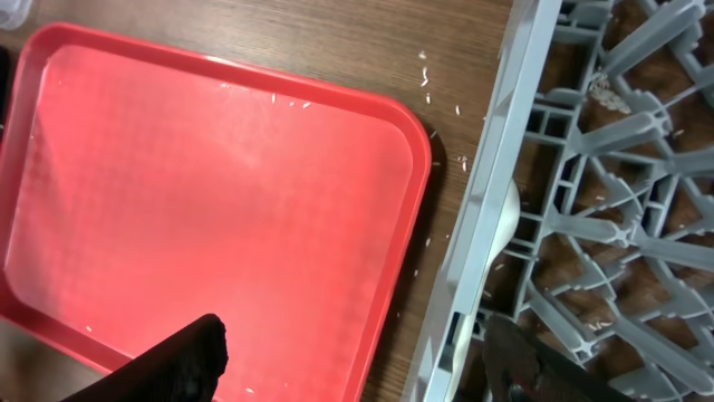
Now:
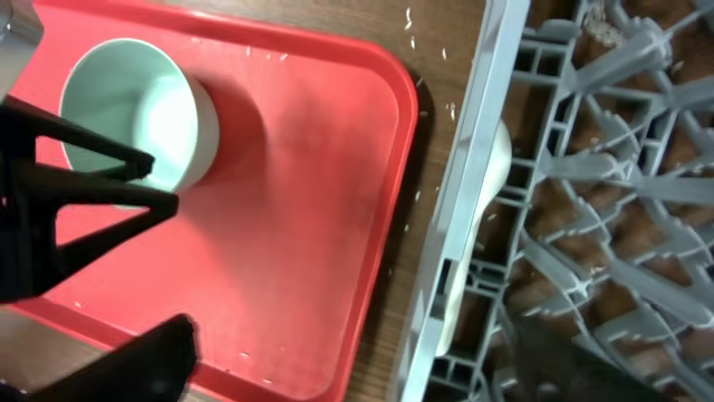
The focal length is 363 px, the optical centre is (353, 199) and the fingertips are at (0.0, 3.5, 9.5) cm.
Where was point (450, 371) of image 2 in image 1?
out of view
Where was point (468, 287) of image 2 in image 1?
[474, 335]
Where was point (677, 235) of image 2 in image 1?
[681, 295]
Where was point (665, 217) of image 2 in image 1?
[669, 276]
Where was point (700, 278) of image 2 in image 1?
[705, 340]
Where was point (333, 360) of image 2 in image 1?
[338, 399]
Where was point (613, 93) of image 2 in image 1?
[616, 156]
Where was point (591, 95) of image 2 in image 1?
[596, 157]
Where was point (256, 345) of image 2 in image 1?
[260, 381]
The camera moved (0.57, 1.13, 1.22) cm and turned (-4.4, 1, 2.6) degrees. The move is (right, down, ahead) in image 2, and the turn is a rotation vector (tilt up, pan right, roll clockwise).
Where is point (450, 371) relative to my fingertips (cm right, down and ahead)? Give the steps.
Same point in image 1: out of view, so can't triangulate
Depth ≈ 25.2 cm
Right of the camera = (x - centre x) · depth / focal length = (450 - 353) · 25.2 / 363 = 6.7 cm
Down from the camera = (y - centre y) · depth / focal length = (371 - 199) · 25.2 / 363 = 11.9 cm
Offset = (right, down, depth) - fingertips = (6.7, 11.9, 25.2) - (0.0, 3.5, 9.5) = (6.7, 8.4, 15.7) cm
Between the fingers? no
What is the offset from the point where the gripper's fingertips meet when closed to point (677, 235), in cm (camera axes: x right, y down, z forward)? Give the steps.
Same point in image 1: (681, 295)
Lens distortion: small, but the point shifts too little to triangulate reliably
Depth ≈ 21.0 cm
Right of the camera ≈ 19.0 cm
Down from the camera ≈ 2.1 cm
Offset = (right, down, depth) - fingertips = (19.0, 2.1, 21.0) - (0.0, 3.5, 9.5) = (19.0, -1.4, 11.5) cm
Between the fingers? no
